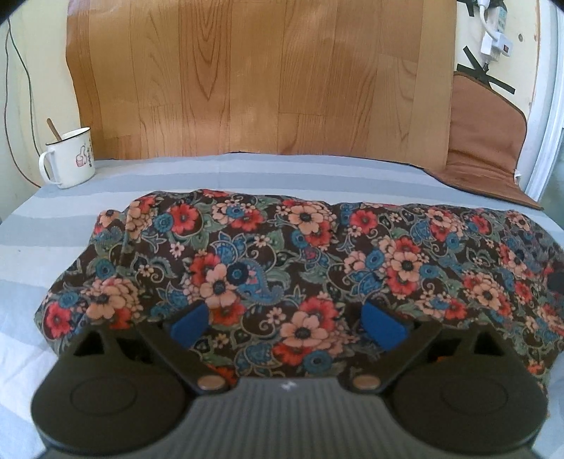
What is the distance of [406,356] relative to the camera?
68 mm

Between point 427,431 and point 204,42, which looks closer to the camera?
point 427,431

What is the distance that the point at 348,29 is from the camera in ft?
1.062

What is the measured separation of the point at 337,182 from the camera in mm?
357

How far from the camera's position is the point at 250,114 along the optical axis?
41.6 centimetres

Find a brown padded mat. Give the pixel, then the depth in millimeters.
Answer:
(483, 141), 451 millimeters

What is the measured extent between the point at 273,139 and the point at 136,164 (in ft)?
0.818

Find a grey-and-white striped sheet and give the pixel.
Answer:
(53, 219)

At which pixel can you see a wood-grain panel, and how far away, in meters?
(261, 78), 0.375 meters

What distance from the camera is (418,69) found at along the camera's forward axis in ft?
1.204

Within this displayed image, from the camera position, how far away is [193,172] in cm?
36.0

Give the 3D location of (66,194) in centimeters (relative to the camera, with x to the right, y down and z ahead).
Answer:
(-33.7, -7.5, 29.3)

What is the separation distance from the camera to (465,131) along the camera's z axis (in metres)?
0.439

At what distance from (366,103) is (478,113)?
0.281 meters

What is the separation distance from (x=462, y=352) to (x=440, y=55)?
54.1 centimetres

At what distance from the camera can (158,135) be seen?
0.412 meters

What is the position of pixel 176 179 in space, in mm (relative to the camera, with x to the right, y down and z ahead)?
(-153, -89, 335)

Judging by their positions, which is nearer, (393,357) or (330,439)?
(330,439)

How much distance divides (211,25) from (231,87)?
0.119 metres

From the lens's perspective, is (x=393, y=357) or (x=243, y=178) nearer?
(x=393, y=357)
